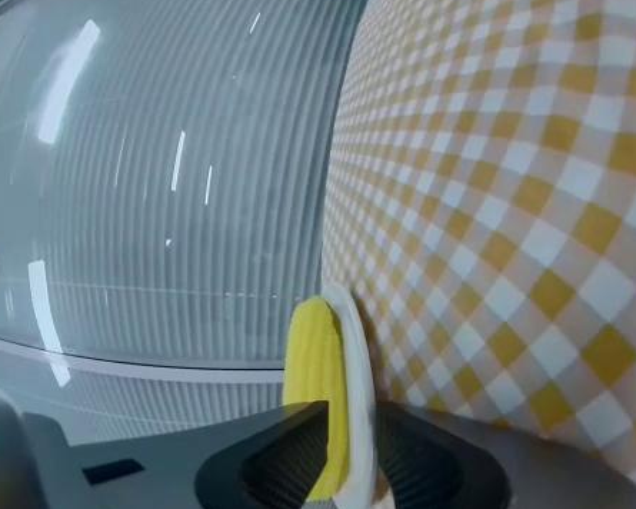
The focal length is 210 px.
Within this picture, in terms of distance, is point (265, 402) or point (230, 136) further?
point (265, 402)

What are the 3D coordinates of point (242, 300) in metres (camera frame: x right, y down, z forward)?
(-0.144, 0.084, 0.397)

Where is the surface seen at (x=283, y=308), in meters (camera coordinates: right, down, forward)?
(-0.069, 0.103, 0.415)

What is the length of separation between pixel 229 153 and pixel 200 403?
1.689ft

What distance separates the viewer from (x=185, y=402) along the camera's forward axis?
0.385 metres

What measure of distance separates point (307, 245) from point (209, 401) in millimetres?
409

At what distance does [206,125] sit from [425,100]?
387 millimetres

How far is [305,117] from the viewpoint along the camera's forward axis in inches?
15.12

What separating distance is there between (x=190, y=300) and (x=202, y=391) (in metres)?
0.208

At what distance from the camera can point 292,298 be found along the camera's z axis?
41.7 cm

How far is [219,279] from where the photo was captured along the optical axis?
385 mm

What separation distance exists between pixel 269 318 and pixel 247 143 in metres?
0.322

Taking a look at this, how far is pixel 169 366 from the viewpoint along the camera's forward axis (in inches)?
14.62

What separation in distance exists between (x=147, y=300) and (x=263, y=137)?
1.185 ft

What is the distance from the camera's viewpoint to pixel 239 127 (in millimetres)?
363

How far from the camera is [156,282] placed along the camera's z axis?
35.9cm

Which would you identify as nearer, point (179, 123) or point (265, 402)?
point (179, 123)

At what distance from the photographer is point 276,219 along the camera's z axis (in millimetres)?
395

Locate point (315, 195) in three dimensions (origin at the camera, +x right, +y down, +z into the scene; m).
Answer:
(-0.006, -0.110, 0.405)

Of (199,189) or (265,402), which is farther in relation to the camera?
(265,402)

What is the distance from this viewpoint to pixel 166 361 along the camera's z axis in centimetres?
37.2
